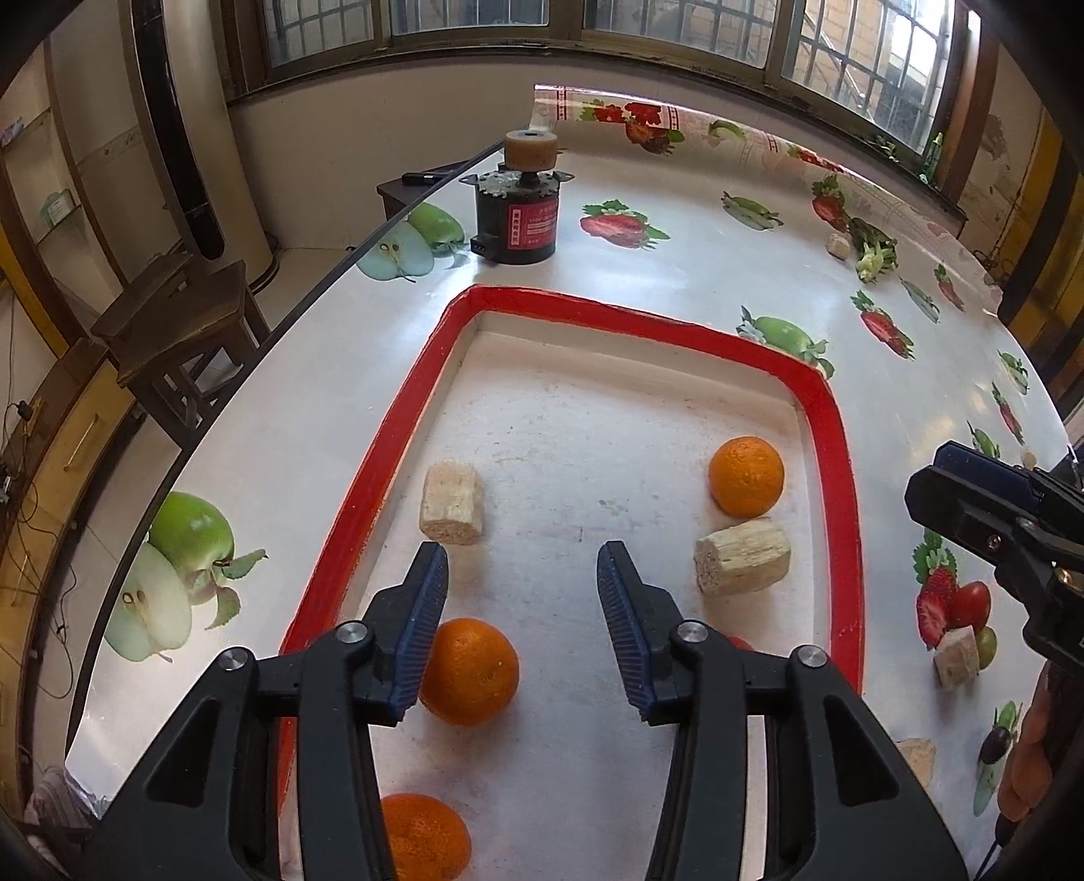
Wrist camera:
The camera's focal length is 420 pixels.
Operator: Can you estimate how wide the pale sugarcane chunk at (453, 497) actually is? Tell me briefly.
Robot: Probably around 23 mm.
Operator: Which has the larger depth value, the wooden stool at (178, 325) or the orange at (472, 671)? Tell me briefly.
Robot: Farther: the wooden stool
